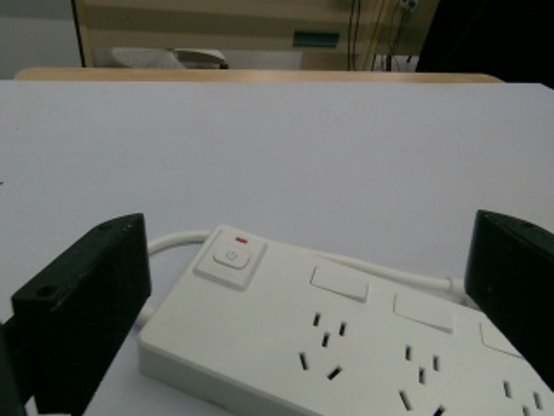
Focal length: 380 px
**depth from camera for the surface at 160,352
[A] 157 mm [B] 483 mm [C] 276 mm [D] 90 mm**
[A]

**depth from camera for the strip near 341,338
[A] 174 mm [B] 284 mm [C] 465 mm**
[A]

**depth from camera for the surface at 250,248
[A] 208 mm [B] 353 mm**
[A]

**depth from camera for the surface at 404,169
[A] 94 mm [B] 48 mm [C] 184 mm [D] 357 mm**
[D]

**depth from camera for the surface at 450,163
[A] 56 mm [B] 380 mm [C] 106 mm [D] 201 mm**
[B]

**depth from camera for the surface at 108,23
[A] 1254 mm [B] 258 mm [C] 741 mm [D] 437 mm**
[A]

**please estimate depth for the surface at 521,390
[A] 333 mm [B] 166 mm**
[B]

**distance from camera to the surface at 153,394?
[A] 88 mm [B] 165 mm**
[B]

